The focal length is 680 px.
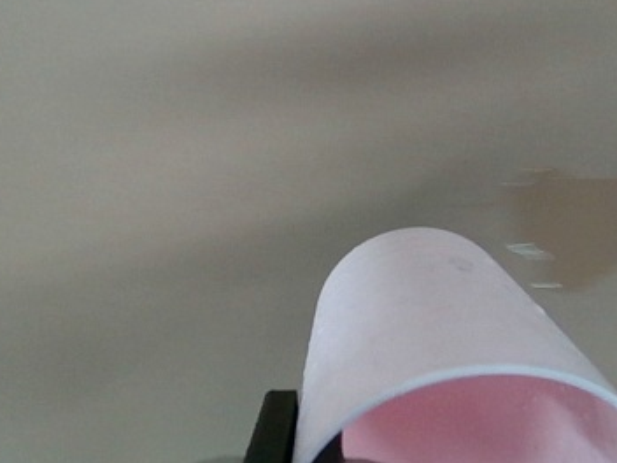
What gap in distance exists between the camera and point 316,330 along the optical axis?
0.185 meters

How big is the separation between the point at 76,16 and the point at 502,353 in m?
0.230

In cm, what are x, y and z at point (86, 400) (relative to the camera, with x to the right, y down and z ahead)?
(-11.5, 8.7, 36.6)

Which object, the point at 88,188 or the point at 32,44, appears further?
the point at 88,188

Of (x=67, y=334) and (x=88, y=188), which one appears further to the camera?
(x=67, y=334)

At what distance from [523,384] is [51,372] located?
259mm

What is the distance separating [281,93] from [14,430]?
0.232 m

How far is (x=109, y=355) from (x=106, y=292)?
37 mm

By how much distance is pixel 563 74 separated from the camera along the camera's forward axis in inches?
11.39

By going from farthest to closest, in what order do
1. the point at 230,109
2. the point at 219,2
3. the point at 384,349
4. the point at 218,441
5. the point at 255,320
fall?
the point at 218,441 → the point at 255,320 → the point at 230,109 → the point at 219,2 → the point at 384,349

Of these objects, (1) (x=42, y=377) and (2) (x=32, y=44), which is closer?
(2) (x=32, y=44)

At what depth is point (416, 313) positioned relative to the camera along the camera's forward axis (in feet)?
0.473

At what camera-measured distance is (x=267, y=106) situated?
0.295 m

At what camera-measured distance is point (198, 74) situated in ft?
0.945

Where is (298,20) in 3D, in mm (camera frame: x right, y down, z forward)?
(-4, -88, 278)

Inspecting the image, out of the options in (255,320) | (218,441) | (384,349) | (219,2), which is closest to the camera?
(384,349)

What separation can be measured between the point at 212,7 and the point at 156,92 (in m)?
0.044

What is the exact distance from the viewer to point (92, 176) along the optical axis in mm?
309

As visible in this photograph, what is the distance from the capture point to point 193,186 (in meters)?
0.312

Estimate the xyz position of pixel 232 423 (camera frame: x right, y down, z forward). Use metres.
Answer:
(-0.040, 0.102, 0.375)

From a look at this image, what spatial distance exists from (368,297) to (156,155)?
0.169 metres

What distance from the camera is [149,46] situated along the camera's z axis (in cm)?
28.2

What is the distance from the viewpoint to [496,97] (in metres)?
0.294
